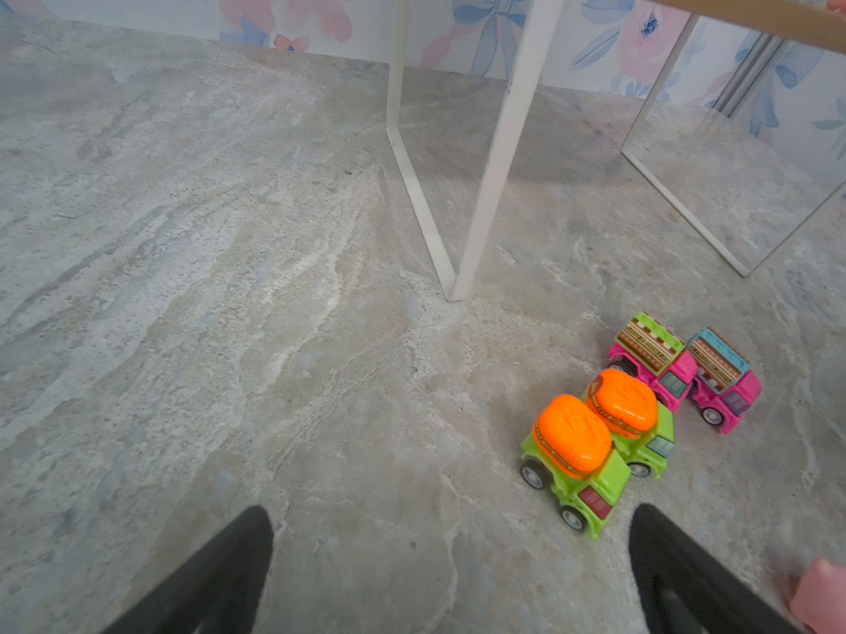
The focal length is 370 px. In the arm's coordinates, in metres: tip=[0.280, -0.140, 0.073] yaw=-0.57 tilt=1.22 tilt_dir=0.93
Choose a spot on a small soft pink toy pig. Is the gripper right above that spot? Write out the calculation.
Small soft pink toy pig: pixel (839, 605)
Where the gripper would land: (413, 576)
Error right in the image ≈ 0.174 m
Error up in the image ≈ -0.008 m
Image right, in the arm's axes = (cos(yaw), sin(yaw)) = (cos(-0.57), sin(-0.57)) = (0.842, -0.540)
Image up, in the arm's axes = (-sin(yaw), cos(yaw)) = (0.540, 0.842)
Move = error right · image right + error up · image up = 0.174 · (0.842, -0.540) + (-0.008) · (0.540, 0.842) = (0.142, -0.101) m
Target = tip + move = (0.280, -0.140) + (0.142, -0.101) = (0.422, -0.241) m
Distance to move = √(0.142² + (-0.101)²) = 0.174 m
Lined up (within 0.02 m)? 0.174 ≥ 0.02, so no
